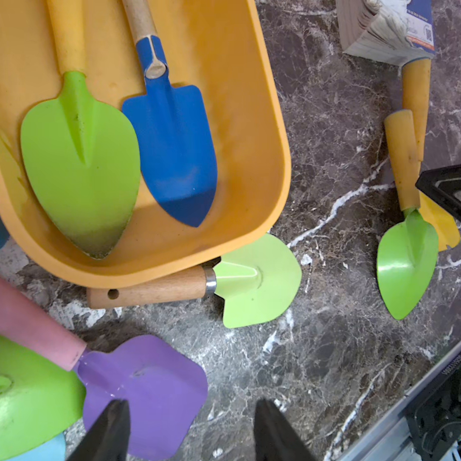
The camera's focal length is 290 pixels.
Q: Suppose the purple shovel at [142, 374] stays put and the light green shovel at [256, 276] is blown toward it. Would the light green shovel at [256, 276] drift to the right in the photo?
A: No
Q: To bring the light green shovel at [256, 276] toward the purple shovel at [142, 374], should the gripper drag it leftward in the image?
A: Yes
Q: If the robot must leave behind whichever item appears nearer the bottom of the photo, which of the light green shovel at [256, 276] or the blue shovel at [165, 113] does it take?
A: The blue shovel
